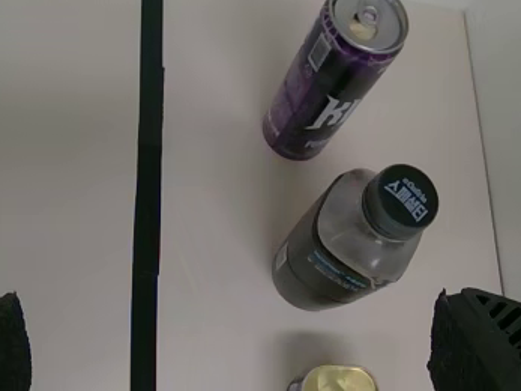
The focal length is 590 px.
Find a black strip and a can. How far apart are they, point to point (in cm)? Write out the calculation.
Black strip: at (147, 211), depth ≈ 45.2 cm
Can: at (325, 84), depth ≈ 39.8 cm
Offset across the image ≈ 15.3 cm
Depth offset = 45.2 - 39.8 = 5.4 cm
Straight-line distance = √(offset across the image² + depth offset²) = √(15.3² + 5.4²) = 16.2 cm
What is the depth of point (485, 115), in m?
0.56
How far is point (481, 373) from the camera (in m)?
0.09
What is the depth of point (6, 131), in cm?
43.7
